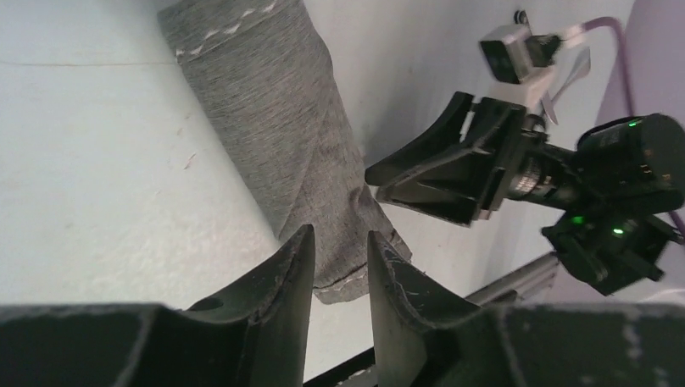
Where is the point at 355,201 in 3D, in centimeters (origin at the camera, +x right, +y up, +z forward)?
(1.0, -0.7, 28.7)

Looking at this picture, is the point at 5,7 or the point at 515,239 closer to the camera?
the point at 5,7

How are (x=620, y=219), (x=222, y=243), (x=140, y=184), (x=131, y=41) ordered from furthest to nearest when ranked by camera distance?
(x=620, y=219) → (x=222, y=243) → (x=140, y=184) → (x=131, y=41)

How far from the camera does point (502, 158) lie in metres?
0.28

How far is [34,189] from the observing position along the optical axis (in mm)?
186

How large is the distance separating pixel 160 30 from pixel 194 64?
0.03 meters

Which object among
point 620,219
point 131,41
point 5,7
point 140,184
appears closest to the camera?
point 5,7

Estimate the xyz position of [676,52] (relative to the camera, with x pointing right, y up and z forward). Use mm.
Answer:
(574, 244, 623)

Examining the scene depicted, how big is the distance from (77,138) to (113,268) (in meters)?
0.08

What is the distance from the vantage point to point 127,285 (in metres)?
0.23

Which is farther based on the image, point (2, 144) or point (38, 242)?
point (38, 242)

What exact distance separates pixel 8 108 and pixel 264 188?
13.6 cm

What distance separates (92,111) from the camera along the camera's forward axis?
0.19m

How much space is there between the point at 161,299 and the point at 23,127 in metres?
0.13

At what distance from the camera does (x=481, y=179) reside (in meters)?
0.29

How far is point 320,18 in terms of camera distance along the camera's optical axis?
259 millimetres

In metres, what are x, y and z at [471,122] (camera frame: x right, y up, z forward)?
(0.106, 0.058, 0.297)

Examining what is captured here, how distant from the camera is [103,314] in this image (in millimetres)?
33

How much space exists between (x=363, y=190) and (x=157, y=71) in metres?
0.16

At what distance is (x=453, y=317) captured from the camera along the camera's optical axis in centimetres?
4.0

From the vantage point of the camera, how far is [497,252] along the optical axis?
59.9cm

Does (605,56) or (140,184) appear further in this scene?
(605,56)
